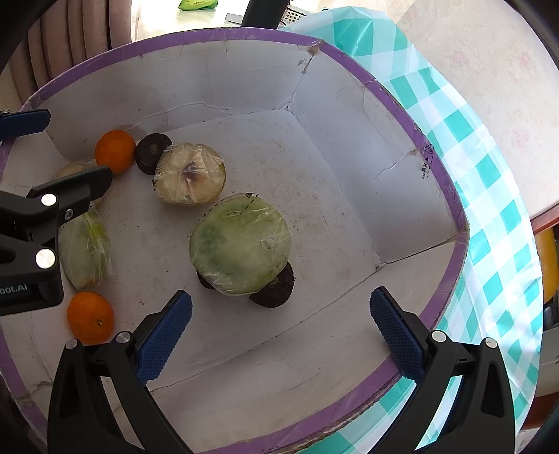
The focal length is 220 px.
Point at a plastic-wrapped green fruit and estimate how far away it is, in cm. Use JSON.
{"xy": [241, 241], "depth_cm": 12.6}
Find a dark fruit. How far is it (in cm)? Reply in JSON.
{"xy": [150, 148], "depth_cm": 16.4}
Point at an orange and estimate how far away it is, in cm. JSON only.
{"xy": [115, 148], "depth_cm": 14.1}
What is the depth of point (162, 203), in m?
0.177
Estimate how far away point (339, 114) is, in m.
0.208
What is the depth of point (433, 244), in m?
0.159
